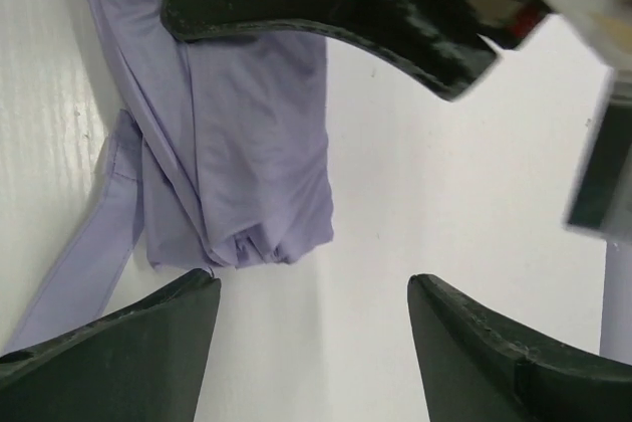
How far do I shift left or right to line up with the fabric at pixel <218, 179>? I need it in inches. Return JSON. Use signs: + is right.
Answer:
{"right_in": -1.5}
Is the strap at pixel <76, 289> positioned less than 9 inches from the arm's fingertips? Return JSON.
Answer:
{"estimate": true}
Forward distance along the gripper's pointing direction, fingertips to the fabric at pixel <218, 179>? I need it in inches. Return JSON.
Answer:
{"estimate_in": 1.6}
